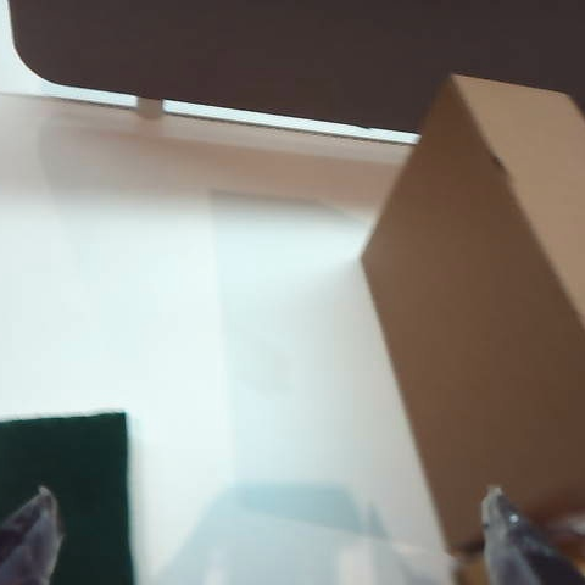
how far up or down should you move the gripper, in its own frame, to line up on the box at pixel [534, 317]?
0.061 m down
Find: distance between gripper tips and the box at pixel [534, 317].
0.208 m
